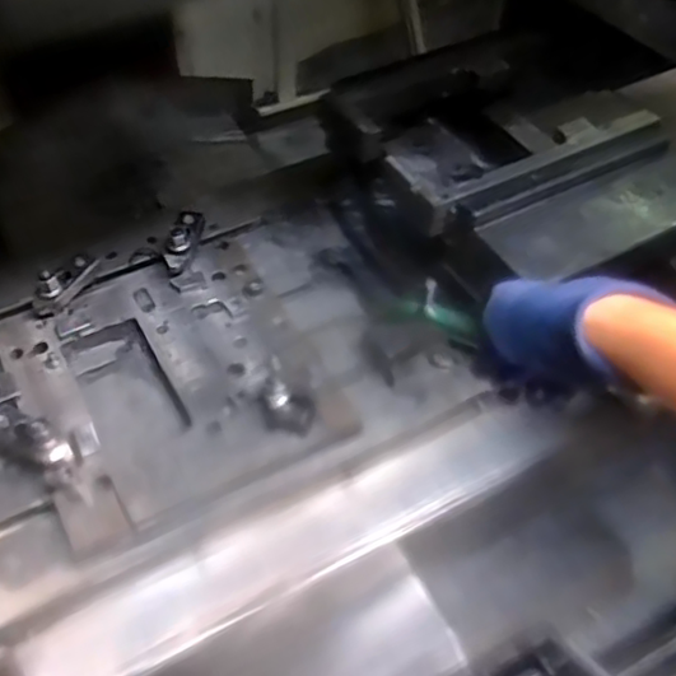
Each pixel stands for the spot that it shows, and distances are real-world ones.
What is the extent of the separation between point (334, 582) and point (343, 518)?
0.540ft

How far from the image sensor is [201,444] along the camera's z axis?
0.83 m

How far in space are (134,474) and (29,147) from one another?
97.7cm

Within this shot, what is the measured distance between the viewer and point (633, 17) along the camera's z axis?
198.9 centimetres

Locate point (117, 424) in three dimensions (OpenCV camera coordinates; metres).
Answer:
(-0.248, 0.097, 0.855)

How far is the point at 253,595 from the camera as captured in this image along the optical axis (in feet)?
2.75

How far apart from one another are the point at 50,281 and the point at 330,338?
13.67 inches

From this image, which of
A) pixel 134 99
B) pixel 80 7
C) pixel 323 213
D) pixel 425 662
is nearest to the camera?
pixel 425 662

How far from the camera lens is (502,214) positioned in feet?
2.77

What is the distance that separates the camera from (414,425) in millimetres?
920

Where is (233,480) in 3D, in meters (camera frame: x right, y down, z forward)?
(-0.112, 0.153, 0.827)

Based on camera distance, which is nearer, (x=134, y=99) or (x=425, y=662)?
(x=425, y=662)

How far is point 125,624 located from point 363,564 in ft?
1.09

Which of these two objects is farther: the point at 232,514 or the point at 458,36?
the point at 458,36

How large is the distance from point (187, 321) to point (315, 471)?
0.807 ft

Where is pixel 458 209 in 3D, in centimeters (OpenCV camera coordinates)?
(13.1, -14.1, 84.4)

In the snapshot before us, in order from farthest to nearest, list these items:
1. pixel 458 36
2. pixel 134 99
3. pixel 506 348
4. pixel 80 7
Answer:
pixel 458 36, pixel 134 99, pixel 80 7, pixel 506 348

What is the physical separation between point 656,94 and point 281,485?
4.395 ft

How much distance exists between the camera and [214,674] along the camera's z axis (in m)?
0.96

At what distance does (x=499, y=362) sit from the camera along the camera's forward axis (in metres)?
0.49

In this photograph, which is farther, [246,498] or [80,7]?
[80,7]

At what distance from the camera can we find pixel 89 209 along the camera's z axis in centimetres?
164.0

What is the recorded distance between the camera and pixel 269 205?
1.16m
